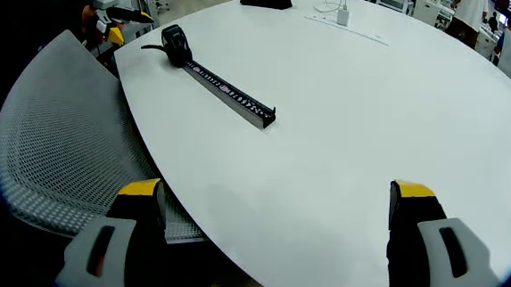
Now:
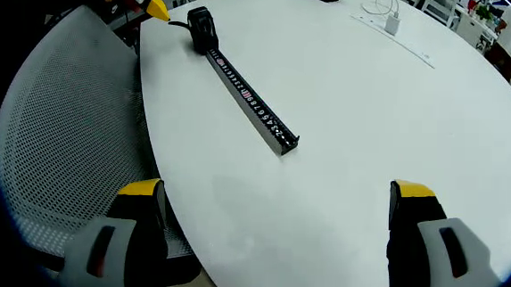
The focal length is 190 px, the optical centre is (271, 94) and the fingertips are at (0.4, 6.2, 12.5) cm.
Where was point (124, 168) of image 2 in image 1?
[124, 166]
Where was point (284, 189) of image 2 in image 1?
[272, 154]
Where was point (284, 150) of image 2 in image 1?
[265, 123]
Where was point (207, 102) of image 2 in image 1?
[191, 102]
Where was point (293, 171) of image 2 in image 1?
[277, 139]
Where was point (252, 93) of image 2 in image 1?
[229, 86]
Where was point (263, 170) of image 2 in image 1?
[248, 145]
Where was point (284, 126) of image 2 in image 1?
[260, 104]
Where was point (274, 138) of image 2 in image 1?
[255, 116]
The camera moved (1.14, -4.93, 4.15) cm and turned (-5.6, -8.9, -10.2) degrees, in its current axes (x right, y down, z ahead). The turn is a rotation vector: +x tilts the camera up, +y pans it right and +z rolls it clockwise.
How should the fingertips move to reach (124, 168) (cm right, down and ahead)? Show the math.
Match in image 1: (124, 166)
Lens distortion: too large to triangulate
Estimated depth: about 17.3 cm
Right of the camera: about -18.8 cm
Down from the camera: about 9.4 cm
Offset = (right, down, depth) - fingertips = (-18.8, 9.4, 17.3) - (0.4, 6.2, 12.5) = (-19.2, 3.2, 4.8) cm
Between the fingers? no
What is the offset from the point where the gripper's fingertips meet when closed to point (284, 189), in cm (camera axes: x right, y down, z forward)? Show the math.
Match in image 1: (272, 154)
Lens distortion: too large to triangulate
Estimated depth: about 18.9 cm
Right of the camera: about 1.4 cm
Down from the camera: about 10.4 cm
Offset = (right, down, depth) - fingertips = (1.4, 10.4, 18.9) - (0.4, 6.2, 12.5) = (1.0, 4.2, 6.4) cm
Between the fingers? no
